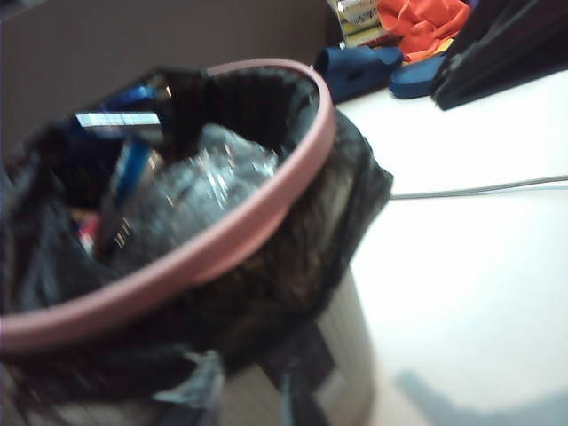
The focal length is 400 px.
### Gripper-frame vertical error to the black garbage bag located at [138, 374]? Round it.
down by 5 centimeters

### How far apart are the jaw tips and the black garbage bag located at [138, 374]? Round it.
around 8 centimeters

